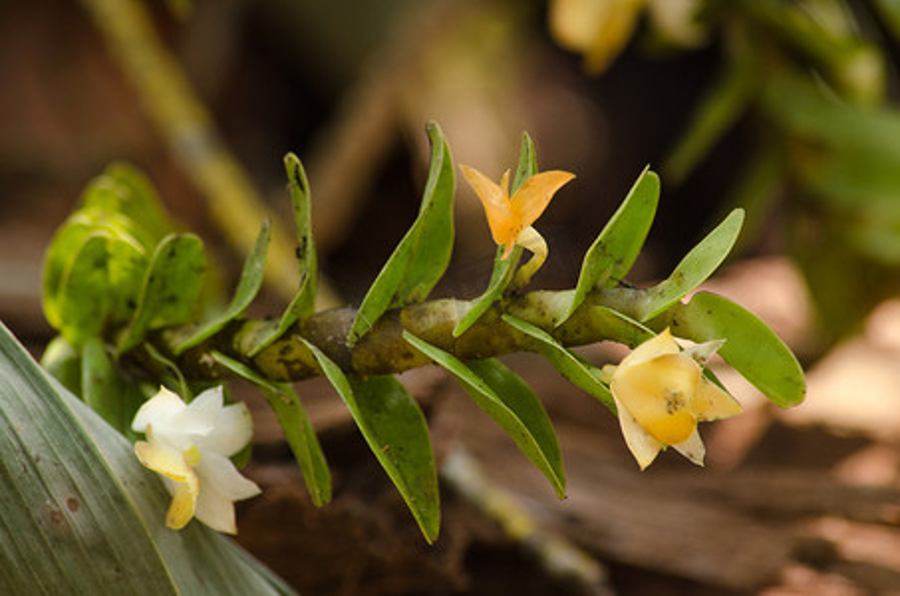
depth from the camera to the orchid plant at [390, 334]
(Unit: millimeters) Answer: 216 millimeters.
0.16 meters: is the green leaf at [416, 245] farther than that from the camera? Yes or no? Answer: Yes.
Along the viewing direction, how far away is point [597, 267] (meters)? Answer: 0.204 meters.
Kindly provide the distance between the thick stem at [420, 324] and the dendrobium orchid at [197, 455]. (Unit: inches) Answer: 1.5 inches.
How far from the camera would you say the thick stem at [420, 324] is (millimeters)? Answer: 214 millimeters.
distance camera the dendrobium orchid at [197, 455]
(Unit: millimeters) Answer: 214 millimeters.
